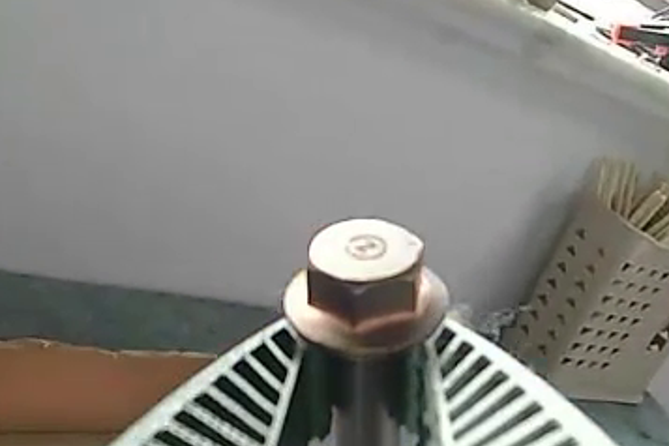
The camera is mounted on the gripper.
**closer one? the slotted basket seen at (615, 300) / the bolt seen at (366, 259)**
Looks like the bolt.

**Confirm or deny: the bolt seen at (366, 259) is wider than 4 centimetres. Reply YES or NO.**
NO

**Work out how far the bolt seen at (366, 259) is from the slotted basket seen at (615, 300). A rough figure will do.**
My estimate is 0.60 metres.

